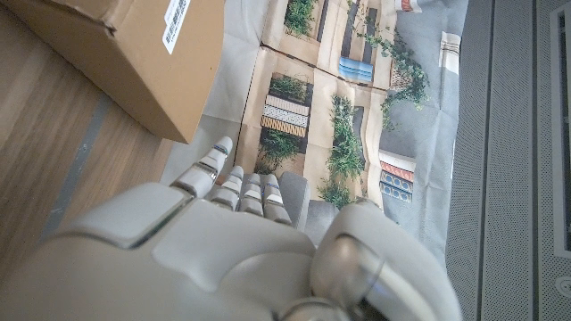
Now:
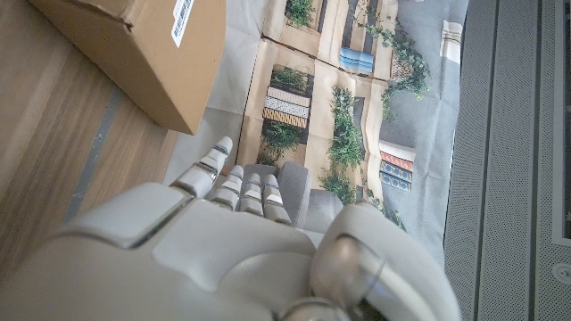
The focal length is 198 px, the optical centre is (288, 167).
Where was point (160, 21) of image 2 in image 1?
[149, 26]
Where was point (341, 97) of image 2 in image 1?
[340, 106]
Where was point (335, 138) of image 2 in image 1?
[334, 148]
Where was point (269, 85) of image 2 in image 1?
[268, 93]
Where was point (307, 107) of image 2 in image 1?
[306, 116]
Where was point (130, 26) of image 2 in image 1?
[113, 30]
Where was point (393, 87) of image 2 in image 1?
[392, 97]
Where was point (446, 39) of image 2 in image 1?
[445, 50]
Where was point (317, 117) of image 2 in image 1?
[316, 126]
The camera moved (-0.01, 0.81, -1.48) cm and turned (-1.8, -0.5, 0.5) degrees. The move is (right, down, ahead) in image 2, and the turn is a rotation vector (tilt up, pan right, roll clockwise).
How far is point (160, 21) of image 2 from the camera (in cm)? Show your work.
Same point in image 1: (149, 26)
Lens distortion: small, but non-square pixels can throw off triangulation
Estimated depth ~ 17.0 cm
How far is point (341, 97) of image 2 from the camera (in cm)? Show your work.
Same point in image 1: (340, 106)
Lens distortion: small
With the camera's turn undone = (340, 106) rotated by (1.8, 0.5, -0.5) degrees = (342, 99)
Shift in y = 99 - 97 = 2 px, too small to triangulate
Estimated depth ~ 63.6 cm
